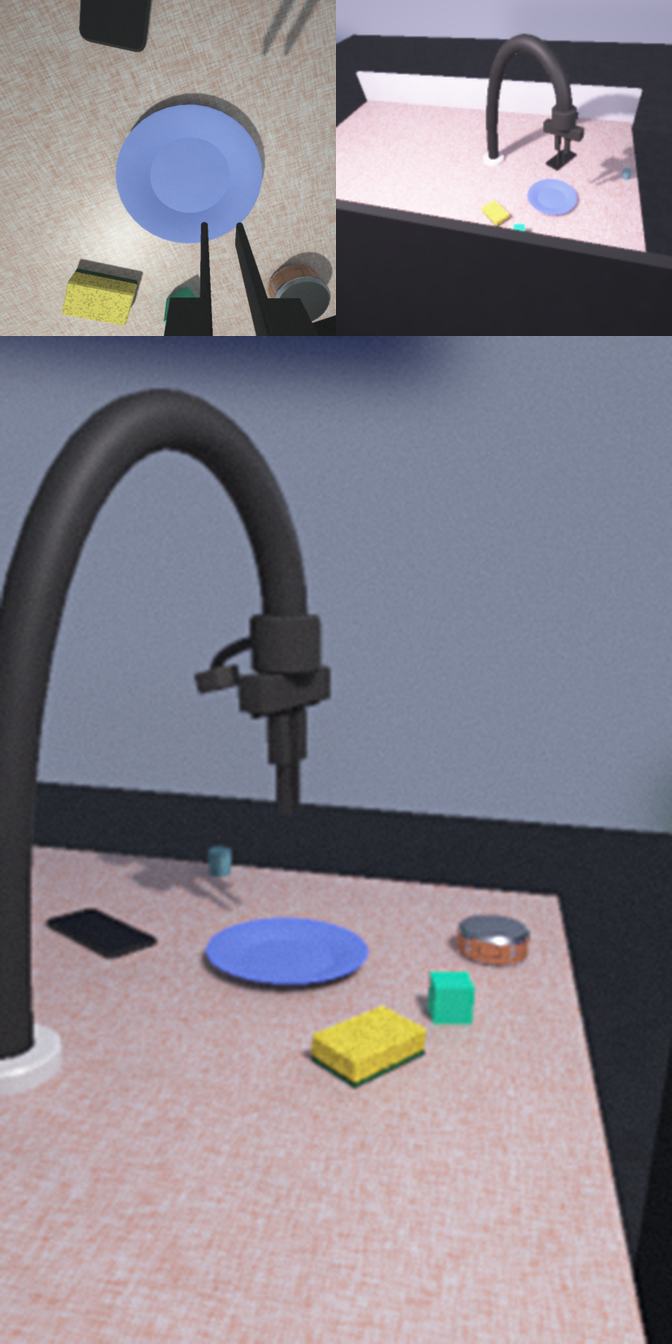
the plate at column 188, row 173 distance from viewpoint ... 30.5 cm
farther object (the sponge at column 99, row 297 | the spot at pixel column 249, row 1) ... The sponge at column 99, row 297
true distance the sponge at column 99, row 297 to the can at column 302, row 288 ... 28.4 cm
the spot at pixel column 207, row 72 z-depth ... 27.2 cm
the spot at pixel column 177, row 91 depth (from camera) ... 28.2 cm
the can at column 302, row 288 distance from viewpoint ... 30.3 cm
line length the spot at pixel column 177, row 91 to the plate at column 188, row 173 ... 10.3 cm
